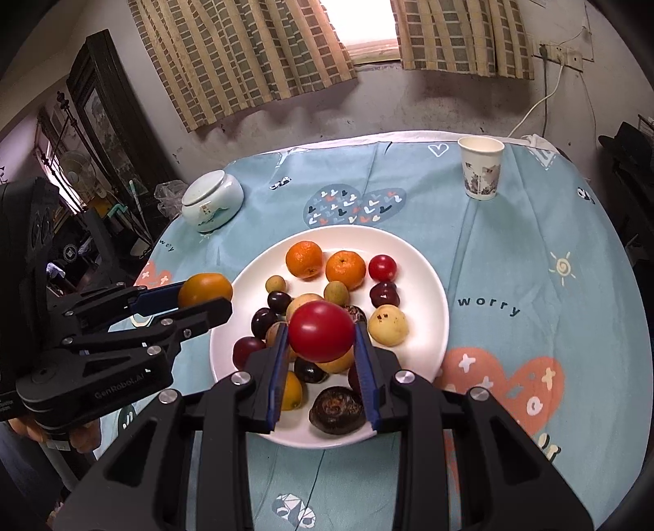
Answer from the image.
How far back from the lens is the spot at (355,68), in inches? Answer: I'd estimate 28.4 in.
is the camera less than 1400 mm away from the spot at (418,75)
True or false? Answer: True.
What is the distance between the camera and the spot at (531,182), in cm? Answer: Estimated at 29.4 cm.
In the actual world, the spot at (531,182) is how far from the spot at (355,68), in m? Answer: Just about 0.776 m.
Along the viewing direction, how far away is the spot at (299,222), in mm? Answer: The depth is 401 mm.
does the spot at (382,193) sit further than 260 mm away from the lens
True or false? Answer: True.
